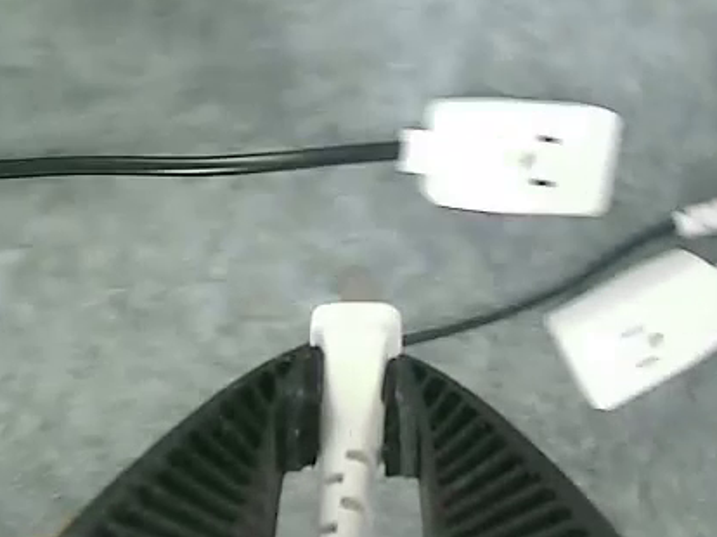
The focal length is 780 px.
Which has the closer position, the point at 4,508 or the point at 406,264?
the point at 406,264

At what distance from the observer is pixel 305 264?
24.1cm

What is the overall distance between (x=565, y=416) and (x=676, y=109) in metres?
0.106

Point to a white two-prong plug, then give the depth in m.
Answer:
(354, 430), 0.119 m

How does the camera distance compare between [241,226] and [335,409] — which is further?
[241,226]

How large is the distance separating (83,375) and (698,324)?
0.190 m

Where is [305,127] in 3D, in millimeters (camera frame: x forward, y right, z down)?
(227, -15, -41)

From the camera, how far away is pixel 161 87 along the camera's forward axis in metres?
0.223

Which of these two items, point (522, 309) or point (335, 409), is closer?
point (335, 409)

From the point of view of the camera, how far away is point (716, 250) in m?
0.242

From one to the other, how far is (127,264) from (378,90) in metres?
0.091

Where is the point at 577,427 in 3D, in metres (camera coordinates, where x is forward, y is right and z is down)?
(0.261, 0.074, 0.054)

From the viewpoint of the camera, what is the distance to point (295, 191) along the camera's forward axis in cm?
23.3

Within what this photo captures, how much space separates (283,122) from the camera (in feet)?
0.742

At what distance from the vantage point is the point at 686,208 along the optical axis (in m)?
0.237

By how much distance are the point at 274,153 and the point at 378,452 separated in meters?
0.129

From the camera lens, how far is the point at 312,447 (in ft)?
0.385

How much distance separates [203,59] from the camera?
0.220m
